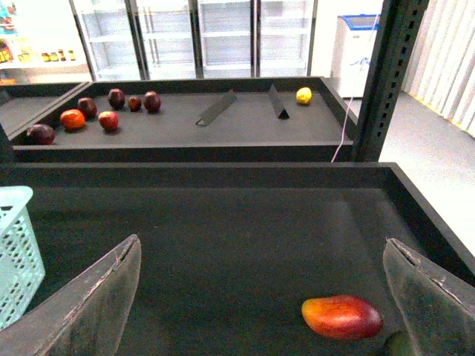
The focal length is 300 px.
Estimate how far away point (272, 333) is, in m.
0.48
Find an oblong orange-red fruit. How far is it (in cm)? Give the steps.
Position in the image: (342, 317)
Edge pixels: (303, 317), (381, 317)
Size in the image = 381 − 303 = 78 px
Actual size ≈ 12.1 cm
Distance from the camera = focal length × actual size / size in the image = 300 × 12.1 / 78 = 46.5 cm
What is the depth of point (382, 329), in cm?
48.3
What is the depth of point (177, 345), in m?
0.47
